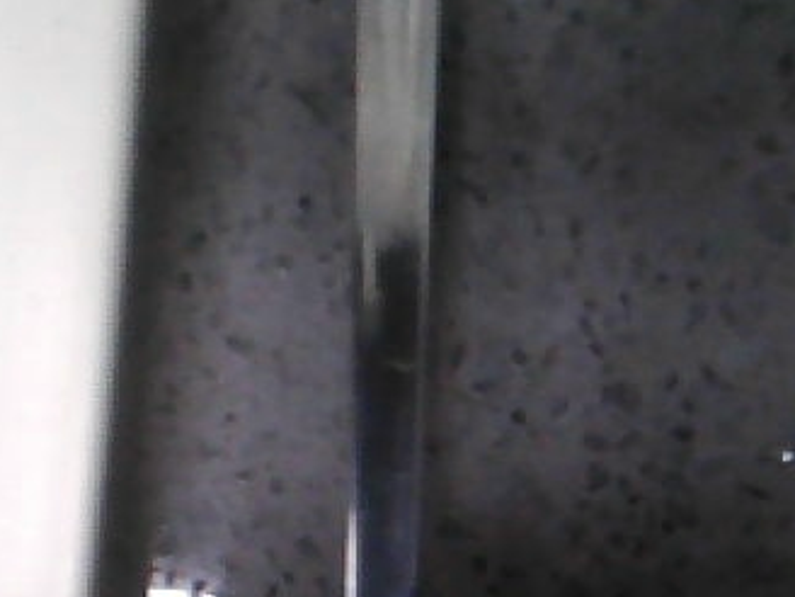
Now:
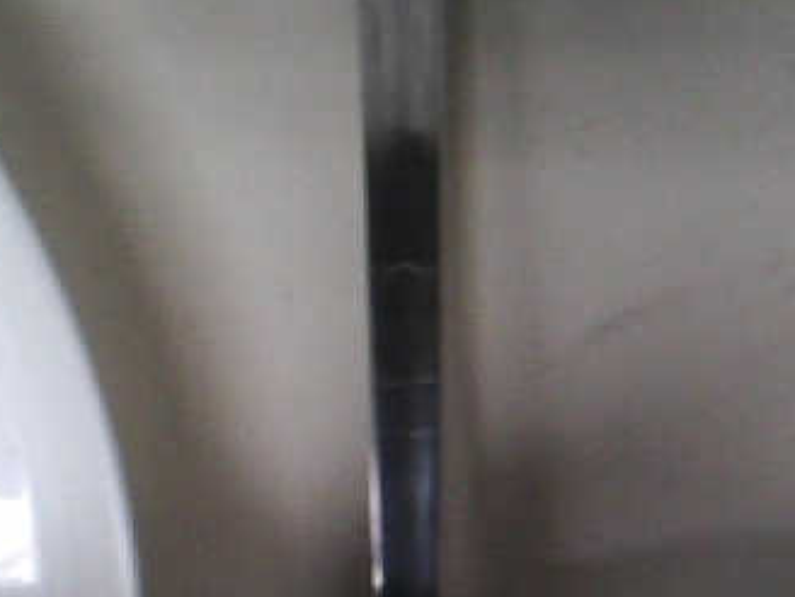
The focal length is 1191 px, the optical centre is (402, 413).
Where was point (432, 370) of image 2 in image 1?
moved
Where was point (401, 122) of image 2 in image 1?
moved
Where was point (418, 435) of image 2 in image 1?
moved
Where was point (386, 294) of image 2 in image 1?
moved
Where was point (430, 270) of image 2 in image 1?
moved
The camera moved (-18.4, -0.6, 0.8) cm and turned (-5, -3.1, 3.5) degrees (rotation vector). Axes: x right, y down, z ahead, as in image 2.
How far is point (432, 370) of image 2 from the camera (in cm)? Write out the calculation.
Match in image 1: it moved, so can't triangulate
Depth ≈ 11.6 cm
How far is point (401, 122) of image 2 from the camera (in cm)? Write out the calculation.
Match in image 1: it moved, so can't triangulate
Depth ≈ 11.3 cm
